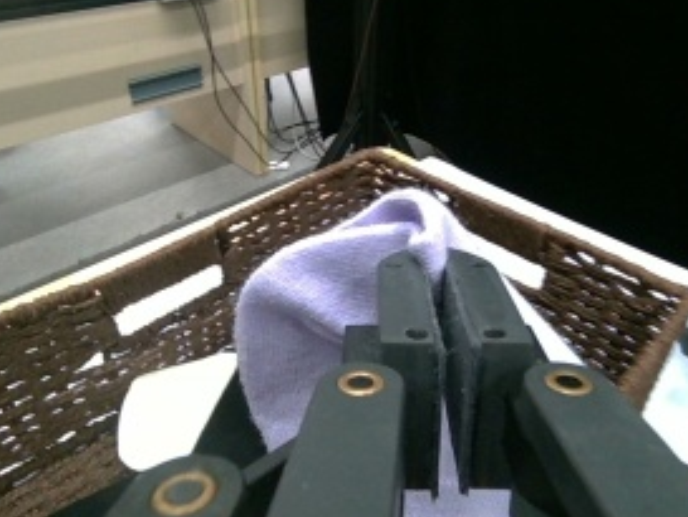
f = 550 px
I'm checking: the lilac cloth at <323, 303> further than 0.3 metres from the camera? No.
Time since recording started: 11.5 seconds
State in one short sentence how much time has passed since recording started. 11.5 seconds have passed since recording started.
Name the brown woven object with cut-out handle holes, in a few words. A wicker-style basket
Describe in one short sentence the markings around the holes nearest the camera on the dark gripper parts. The holes are ringed with brass-coloured metal.
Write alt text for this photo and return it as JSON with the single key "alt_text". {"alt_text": "A dark robotic gripper holds a piece of soft lilac fabric over a brown woven basket."}
